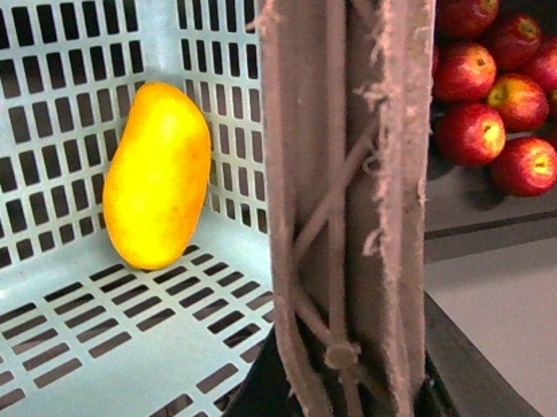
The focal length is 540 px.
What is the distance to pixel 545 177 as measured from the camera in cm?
62.4

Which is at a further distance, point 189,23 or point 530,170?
point 530,170

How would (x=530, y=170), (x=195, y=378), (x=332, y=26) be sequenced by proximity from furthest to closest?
(x=530, y=170) > (x=195, y=378) > (x=332, y=26)

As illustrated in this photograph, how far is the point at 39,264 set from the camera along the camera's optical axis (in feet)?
1.095

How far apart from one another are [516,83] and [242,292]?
0.484 metres

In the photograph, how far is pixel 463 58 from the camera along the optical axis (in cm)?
58.9

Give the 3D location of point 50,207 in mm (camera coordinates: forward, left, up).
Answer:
(324, 136, 1)

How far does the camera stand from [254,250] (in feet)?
1.117

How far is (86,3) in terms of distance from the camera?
12.20 inches

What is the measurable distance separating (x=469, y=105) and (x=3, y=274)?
0.502m

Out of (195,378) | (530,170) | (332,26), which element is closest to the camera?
(332,26)

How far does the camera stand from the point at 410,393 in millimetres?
70

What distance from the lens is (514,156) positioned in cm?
62.8

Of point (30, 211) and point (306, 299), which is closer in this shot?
point (306, 299)

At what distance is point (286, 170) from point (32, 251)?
0.301 m

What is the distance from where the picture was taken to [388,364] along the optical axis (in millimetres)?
66

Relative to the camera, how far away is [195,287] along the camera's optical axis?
0.321 m

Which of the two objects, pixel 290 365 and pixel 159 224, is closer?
pixel 290 365

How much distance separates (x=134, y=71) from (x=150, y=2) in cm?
4.4

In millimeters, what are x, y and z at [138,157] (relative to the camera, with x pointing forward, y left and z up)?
(304, 79, 29)

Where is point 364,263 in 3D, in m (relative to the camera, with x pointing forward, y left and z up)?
(0.068, -0.011, -0.007)

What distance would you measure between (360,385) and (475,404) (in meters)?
0.014

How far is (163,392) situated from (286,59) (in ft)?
0.730
